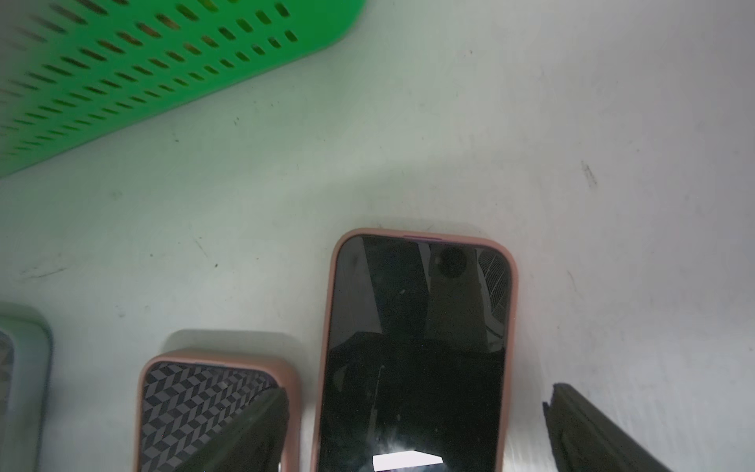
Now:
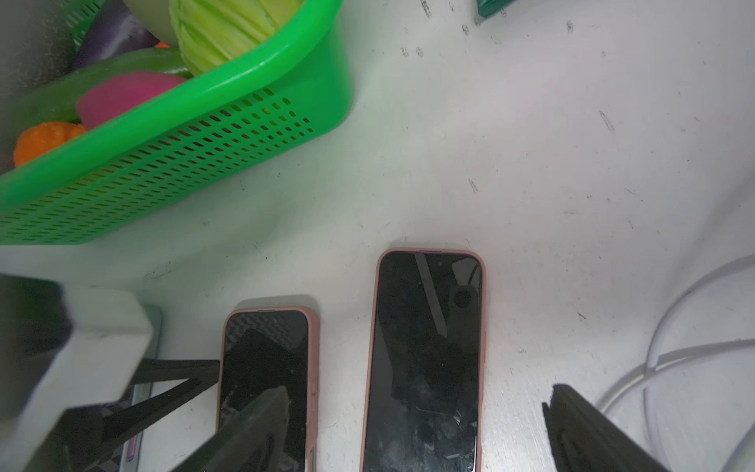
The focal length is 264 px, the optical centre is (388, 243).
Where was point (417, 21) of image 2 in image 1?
out of view
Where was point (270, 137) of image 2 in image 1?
[213, 45]
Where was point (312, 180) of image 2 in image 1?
[296, 136]
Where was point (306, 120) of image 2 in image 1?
[282, 14]
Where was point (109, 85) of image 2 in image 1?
out of view
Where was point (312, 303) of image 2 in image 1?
[292, 351]
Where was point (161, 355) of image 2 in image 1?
[51, 402]
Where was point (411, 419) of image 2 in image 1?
out of view
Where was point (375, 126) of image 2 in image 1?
[413, 43]
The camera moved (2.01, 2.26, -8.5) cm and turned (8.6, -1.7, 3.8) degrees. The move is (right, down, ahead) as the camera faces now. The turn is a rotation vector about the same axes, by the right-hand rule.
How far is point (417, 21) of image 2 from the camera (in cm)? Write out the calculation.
Same point in image 1: out of view, so can't triangulate
Depth by eye ≈ 22.3 cm
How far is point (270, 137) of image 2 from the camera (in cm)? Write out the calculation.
Same point in image 1: (213, 45)
Lens distortion: small, but non-square pixels can throw off triangulation
Depth by eye ≈ 19.5 cm
